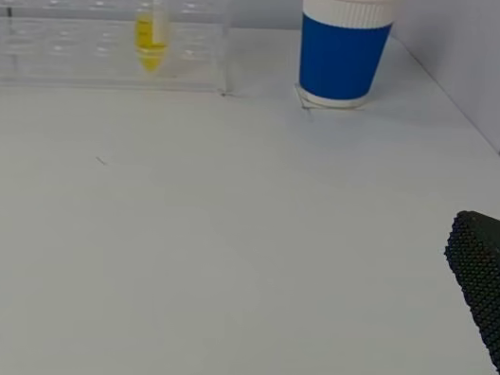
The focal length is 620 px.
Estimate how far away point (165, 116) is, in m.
0.484
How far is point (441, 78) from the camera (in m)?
0.553
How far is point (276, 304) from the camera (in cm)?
31.9
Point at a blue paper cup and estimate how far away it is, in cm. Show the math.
Location: (347, 19)
Edge pixels: (302, 25), (382, 52)
Span in pixels = sqrt((382 - 302)^2 + (52 - 25)^2) = 84 px
Physical span: about 6.5 cm
Depth = focal length * physical span / span in pixels = 620 * 6.5 / 84 = 48.0 cm
